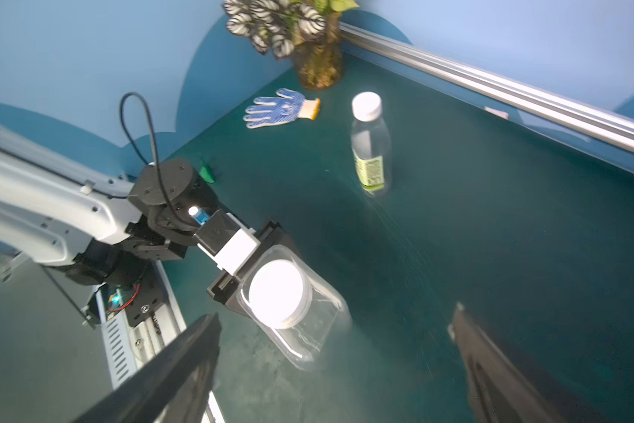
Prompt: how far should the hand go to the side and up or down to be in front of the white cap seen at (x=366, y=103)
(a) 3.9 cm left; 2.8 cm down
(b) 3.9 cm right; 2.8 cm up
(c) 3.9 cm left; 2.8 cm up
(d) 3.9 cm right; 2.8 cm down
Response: b

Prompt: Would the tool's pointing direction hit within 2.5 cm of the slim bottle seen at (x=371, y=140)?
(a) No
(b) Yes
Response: a

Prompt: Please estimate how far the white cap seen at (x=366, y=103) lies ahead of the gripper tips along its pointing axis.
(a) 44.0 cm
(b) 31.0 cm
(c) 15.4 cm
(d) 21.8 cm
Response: b

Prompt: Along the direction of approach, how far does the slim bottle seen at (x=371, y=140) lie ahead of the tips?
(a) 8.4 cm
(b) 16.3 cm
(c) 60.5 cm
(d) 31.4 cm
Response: d

